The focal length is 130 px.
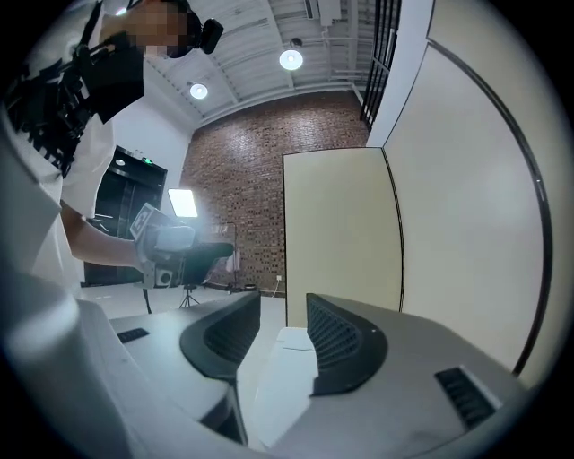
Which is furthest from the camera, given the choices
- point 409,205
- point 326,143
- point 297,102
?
point 297,102

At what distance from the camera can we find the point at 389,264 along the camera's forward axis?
0.794m

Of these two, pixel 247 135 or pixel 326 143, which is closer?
pixel 326 143

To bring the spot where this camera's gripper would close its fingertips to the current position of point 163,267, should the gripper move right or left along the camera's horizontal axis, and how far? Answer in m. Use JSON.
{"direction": "left", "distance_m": 0.201}

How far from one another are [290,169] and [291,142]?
2257mm

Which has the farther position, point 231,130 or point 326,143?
point 231,130

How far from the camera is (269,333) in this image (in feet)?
4.199

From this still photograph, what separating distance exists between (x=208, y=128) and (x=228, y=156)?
1875 millimetres

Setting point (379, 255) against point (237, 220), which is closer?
point (379, 255)

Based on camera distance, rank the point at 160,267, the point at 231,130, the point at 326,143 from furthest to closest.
the point at 231,130 → the point at 326,143 → the point at 160,267

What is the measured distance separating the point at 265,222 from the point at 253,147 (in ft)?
6.401

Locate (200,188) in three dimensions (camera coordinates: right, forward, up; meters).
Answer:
(-2.233, 3.260, 1.046)

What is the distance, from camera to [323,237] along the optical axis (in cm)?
94.2

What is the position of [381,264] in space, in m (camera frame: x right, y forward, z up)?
(0.686, 0.809, -0.262)

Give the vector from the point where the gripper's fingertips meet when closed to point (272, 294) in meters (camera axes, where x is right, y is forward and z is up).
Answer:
(-0.209, 2.359, -1.247)

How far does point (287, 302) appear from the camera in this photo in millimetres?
953

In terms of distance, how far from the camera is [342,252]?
895 mm

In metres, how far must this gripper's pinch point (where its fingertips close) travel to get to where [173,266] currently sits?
0.213

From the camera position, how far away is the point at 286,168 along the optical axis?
108.3cm

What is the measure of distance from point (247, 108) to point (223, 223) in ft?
11.901

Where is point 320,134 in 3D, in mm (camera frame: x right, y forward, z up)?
(841, 2653, 2111)

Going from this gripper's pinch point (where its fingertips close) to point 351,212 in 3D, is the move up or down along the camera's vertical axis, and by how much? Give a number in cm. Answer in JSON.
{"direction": "up", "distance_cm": 16.4}

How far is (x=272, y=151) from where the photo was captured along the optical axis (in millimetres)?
2883

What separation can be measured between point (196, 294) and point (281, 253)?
1.927 m

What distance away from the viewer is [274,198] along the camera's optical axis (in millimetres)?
2715

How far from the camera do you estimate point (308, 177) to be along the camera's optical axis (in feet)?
3.351

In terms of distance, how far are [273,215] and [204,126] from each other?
14.116 ft
